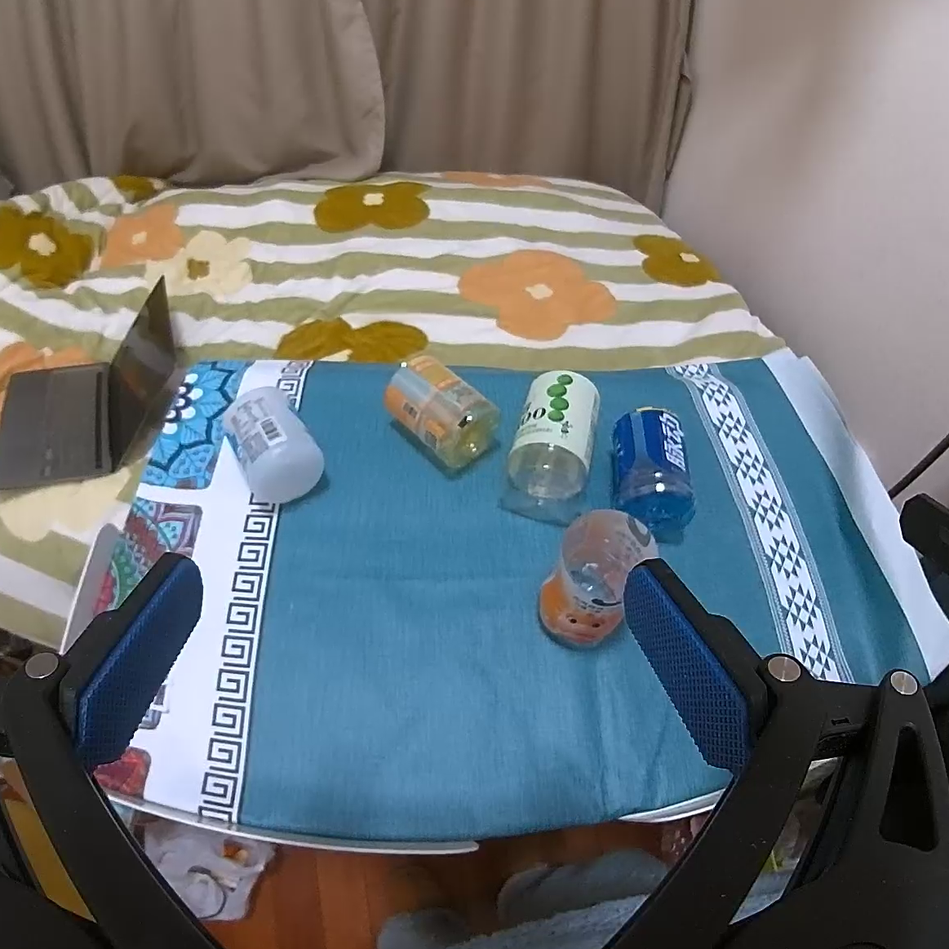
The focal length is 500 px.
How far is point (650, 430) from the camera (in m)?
0.355
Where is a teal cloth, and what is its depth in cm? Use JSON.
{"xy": [417, 706], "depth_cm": 27.8}
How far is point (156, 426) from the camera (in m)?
0.677
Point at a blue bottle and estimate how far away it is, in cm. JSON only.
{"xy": [653, 481], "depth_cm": 32.7}
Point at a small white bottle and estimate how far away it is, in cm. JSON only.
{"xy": [281, 458], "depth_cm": 34.3}
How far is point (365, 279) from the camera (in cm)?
90.5
